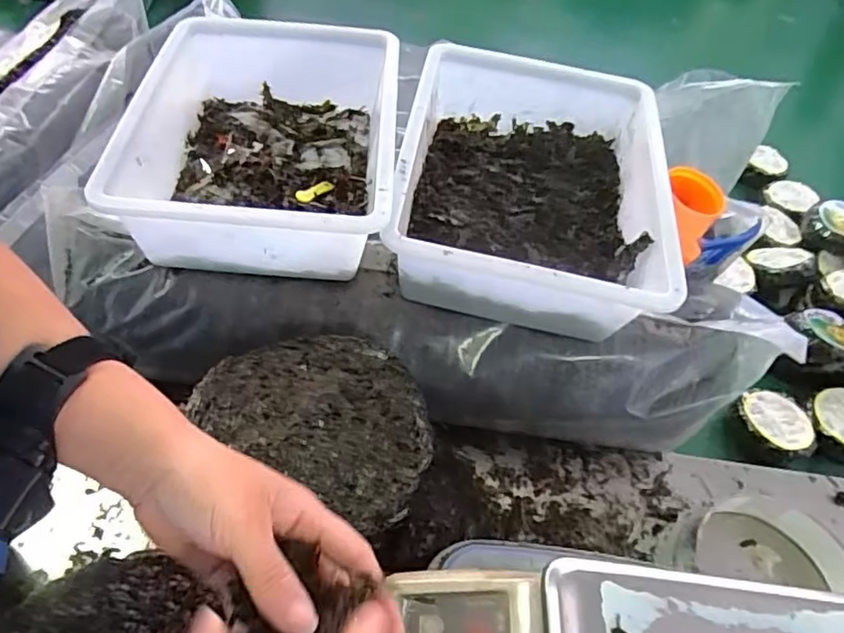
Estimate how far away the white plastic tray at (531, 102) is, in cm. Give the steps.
Opposite edges: (381, 232), (677, 232)
Physical span ~ 33.6 cm
Span in pixels = 677 - 381 = 296 px
Focal length ~ 600 px
Distance = focal length * physical span / span in pixels = 600 * 33.6 / 296 = 68.1 cm
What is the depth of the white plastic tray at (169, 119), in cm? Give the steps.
Opposite edges: (84, 187), (392, 187)
Physical span ~ 35.7 cm
Span in pixels = 392 - 84 = 308 px
Distance = focal length * physical span / span in pixels = 600 * 35.7 / 308 = 69.5 cm
